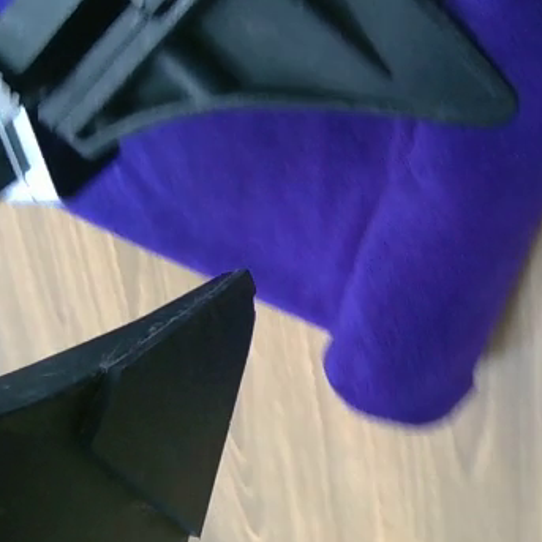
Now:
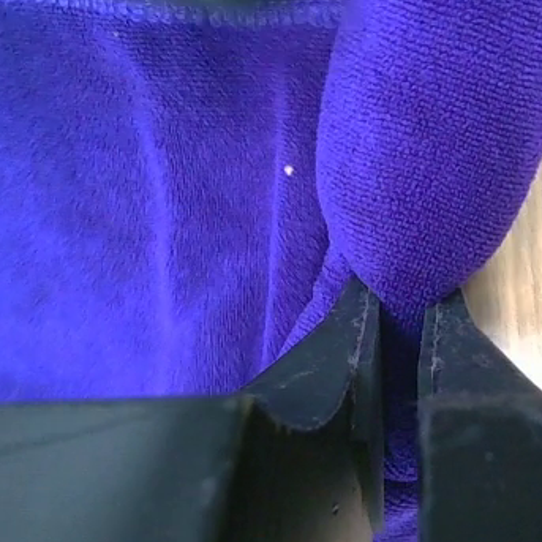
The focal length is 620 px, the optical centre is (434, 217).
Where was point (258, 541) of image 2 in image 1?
on the gripper
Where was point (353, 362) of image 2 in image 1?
on the gripper
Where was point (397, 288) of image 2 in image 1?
moved
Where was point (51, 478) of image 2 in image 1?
on the gripper
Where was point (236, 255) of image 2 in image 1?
[372, 168]
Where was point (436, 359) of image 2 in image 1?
on the gripper
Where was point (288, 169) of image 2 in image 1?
hidden
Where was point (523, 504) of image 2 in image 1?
on the gripper
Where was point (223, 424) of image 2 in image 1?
on the gripper
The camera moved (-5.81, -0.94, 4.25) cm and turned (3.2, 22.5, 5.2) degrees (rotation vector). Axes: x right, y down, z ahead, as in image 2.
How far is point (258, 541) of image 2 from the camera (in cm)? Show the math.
Match in image 1: it moves with the camera, so can't triangulate
Depth by eye ≈ 4.3 cm
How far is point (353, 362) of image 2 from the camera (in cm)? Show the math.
Match in image 1: it moves with the camera, so can't triangulate
Depth by eye ≈ 9.0 cm
